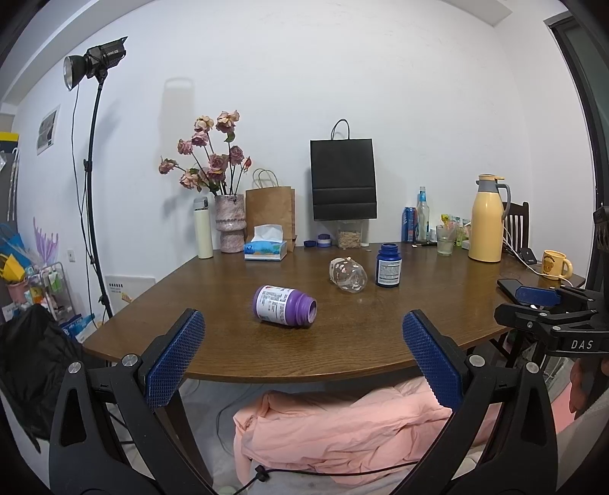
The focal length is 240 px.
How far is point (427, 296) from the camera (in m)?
0.47
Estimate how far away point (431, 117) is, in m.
0.96
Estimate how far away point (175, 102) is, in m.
0.90
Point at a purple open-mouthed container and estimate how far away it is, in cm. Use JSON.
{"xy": [284, 305], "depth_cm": 36.8}
